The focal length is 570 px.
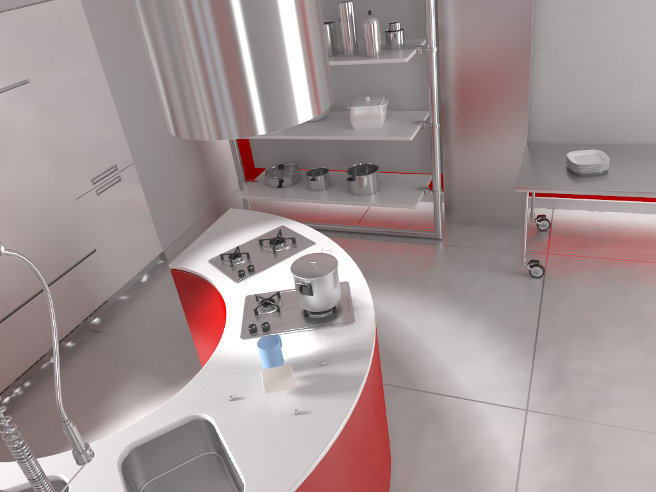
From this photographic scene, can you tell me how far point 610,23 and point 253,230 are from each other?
100 inches

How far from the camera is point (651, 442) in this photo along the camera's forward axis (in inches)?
102

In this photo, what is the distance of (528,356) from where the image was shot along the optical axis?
316 centimetres

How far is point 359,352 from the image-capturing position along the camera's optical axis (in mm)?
2066

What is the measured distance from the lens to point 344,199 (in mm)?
4242

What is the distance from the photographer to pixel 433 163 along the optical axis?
4041mm

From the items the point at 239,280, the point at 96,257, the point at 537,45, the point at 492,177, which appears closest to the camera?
the point at 239,280

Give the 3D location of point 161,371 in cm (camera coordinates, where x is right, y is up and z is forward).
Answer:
(-102, -77, 347)

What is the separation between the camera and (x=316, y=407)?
1862 millimetres

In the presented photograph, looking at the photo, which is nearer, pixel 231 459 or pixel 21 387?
pixel 231 459

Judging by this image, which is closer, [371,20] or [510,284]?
[371,20]

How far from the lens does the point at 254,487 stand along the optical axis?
64.2 inches

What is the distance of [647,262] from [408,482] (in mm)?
2327

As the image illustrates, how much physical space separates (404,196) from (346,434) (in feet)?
8.42

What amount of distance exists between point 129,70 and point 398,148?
6.83 ft

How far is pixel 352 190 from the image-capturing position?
4.28 m

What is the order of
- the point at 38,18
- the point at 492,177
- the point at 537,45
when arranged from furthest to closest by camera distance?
the point at 492,177, the point at 537,45, the point at 38,18

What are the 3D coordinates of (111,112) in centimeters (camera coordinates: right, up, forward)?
(-151, 93, 398)

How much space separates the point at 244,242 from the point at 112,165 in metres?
1.67

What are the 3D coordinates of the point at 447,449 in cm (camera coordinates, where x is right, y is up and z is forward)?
(57, -97, 271)

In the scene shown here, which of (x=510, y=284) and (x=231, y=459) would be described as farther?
(x=510, y=284)

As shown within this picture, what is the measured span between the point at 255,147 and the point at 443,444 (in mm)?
3115

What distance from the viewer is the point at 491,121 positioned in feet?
13.2
